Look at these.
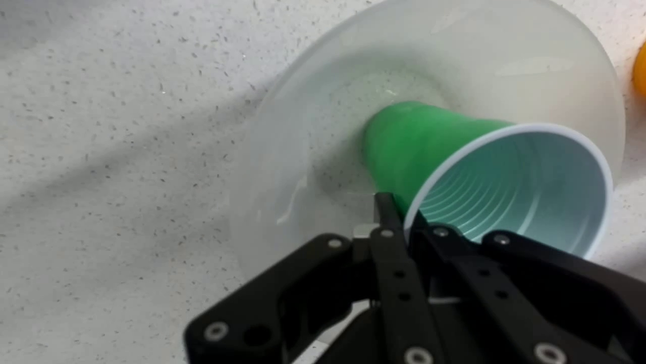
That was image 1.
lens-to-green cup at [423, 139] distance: 16.1 centimetres
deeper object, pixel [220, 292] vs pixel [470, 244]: pixel [220, 292]
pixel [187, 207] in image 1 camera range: 25.6 centimetres
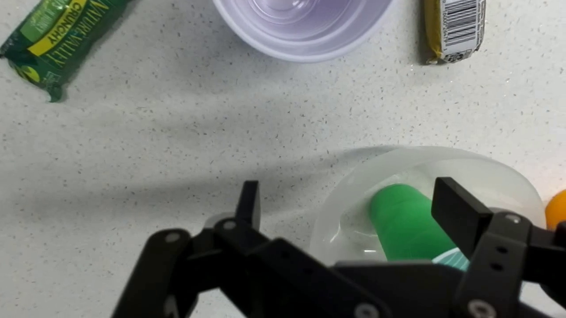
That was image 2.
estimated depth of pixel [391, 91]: 29.5 centimetres
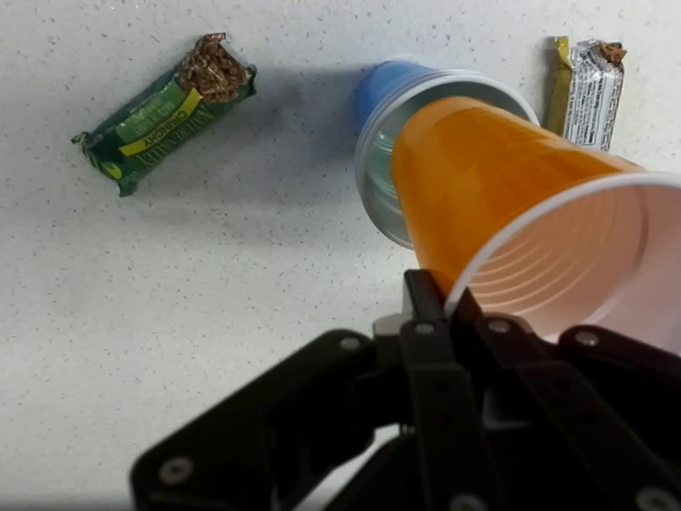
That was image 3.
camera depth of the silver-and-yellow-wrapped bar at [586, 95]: 35.8 centimetres
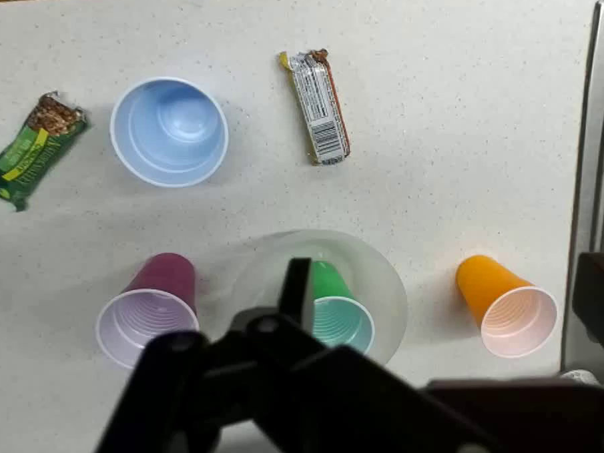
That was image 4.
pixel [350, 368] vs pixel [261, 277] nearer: pixel [350, 368]
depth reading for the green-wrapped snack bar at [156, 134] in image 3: 34.3 centimetres
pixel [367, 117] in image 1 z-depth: 24.5 centimetres
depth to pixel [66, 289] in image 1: 27.0 centimetres
